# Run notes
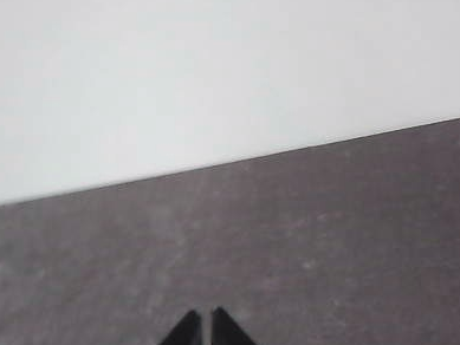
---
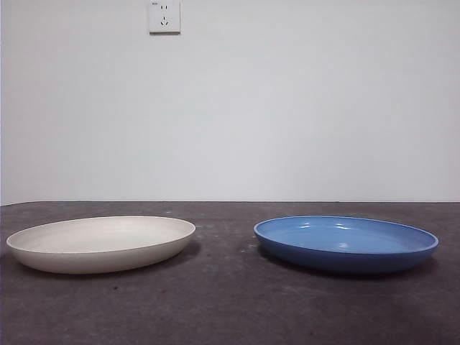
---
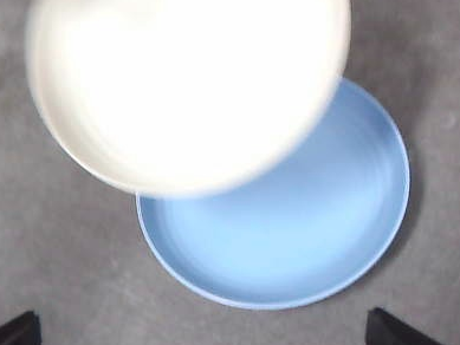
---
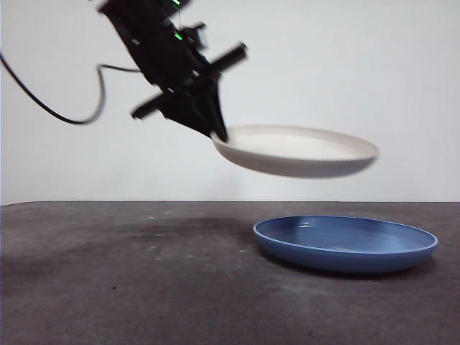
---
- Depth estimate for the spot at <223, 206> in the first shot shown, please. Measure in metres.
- Looks like 0.689 metres.
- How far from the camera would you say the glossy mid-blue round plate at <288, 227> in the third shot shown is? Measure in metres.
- 0.396 metres.
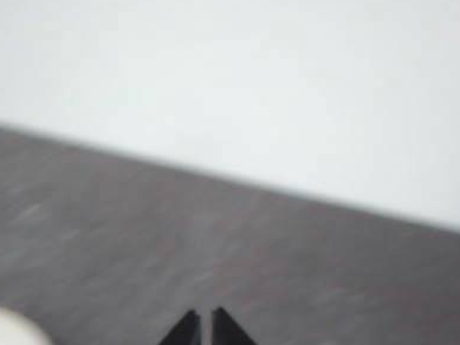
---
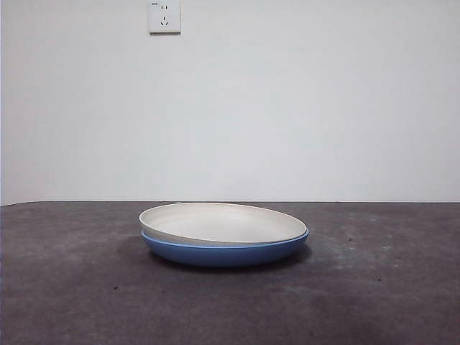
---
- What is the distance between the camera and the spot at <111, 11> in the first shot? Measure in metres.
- Roughly 0.714 metres from the viewpoint.
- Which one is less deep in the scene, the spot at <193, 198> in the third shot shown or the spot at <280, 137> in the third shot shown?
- The spot at <280, 137> in the third shot shown is closest.
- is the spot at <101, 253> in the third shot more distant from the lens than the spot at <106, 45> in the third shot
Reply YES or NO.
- YES
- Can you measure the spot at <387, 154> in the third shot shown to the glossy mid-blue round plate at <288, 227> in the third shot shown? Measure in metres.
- ~0.089 metres
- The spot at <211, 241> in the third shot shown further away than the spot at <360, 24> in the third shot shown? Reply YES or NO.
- NO
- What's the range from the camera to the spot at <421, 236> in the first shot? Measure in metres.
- Approximately 0.536 metres.
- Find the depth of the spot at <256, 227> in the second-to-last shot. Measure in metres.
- 0.707 metres from the camera.
